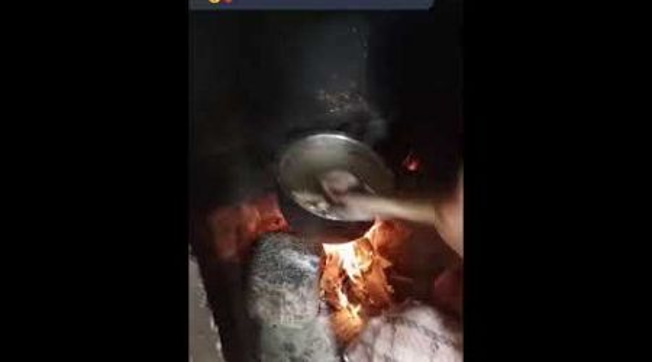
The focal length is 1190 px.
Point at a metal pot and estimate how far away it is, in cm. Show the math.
Position in the image: (309, 174)
Edge pixels: (290, 225), (362, 144)
Size in pixels = √((362 − 290)² + (225 − 144)²) = 108 px
Physical size ≈ 26.0 cm
Distance from the camera = focal length × physical size / size in pixels = 1190 × 26.0 / 108 = 286.5 cm
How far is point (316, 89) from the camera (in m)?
2.822
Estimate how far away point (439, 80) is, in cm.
281.7
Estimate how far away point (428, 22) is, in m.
2.817
